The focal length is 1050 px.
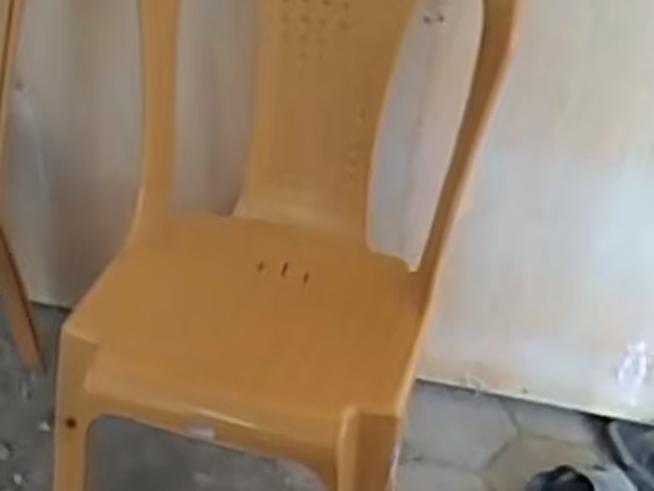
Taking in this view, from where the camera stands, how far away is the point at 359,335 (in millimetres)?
1279

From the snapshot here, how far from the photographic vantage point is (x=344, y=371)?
1284mm

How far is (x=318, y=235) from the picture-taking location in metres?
1.36

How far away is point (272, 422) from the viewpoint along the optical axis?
44.78 inches

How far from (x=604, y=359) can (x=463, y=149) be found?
47.8 cm

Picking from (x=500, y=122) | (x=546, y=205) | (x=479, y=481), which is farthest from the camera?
(x=479, y=481)

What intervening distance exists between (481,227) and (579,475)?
462mm

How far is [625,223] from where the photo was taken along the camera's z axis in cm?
135.8

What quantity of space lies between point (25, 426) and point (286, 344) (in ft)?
1.88

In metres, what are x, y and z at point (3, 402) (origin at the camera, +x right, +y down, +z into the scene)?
(-0.497, 0.242, 1.588)

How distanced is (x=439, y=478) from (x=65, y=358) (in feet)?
2.04

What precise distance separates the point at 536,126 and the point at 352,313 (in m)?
0.31

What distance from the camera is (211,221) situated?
4.231ft

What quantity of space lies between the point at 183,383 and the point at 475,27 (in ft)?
1.84

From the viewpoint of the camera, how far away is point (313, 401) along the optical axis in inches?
50.63

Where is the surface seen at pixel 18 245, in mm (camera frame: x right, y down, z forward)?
(-489, 0, 1643)

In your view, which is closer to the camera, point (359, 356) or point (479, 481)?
point (359, 356)

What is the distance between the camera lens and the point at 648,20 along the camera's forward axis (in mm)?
1145

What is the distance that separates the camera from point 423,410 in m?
1.64

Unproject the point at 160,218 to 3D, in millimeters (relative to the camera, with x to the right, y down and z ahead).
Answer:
(-196, -31, 1231)

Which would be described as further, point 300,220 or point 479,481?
point 479,481

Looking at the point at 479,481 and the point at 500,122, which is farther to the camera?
the point at 479,481

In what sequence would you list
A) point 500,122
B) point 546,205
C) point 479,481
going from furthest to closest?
point 479,481 > point 546,205 > point 500,122
